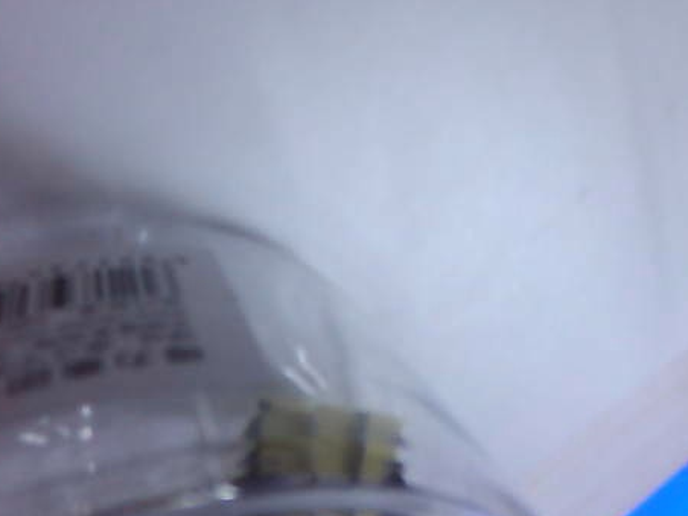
Q: Do you think the spot at <606, 387> or the spot at <29, 46> is closer to the camera?
A: the spot at <29, 46>
B: the spot at <606, 387>
A: A: the spot at <29, 46>
Q: Estimate how far from the lens the spot at <191, 28> is.
A: 9.6 cm
B: 15.5 cm
C: 5.9 cm
A: A: 9.6 cm
Q: Distance of the spot at <608, 408> relative to the spot at <483, 369>?
A: 2.8 cm
B: 4.9 cm
C: 1.6 cm
A: B: 4.9 cm
Q: Using depth, how far is the spot at <606, 387> from the spot at <293, 236>?
A: 19.7 cm
B: 7.2 cm
C: 10.1 cm
D: 14.1 cm
A: C: 10.1 cm
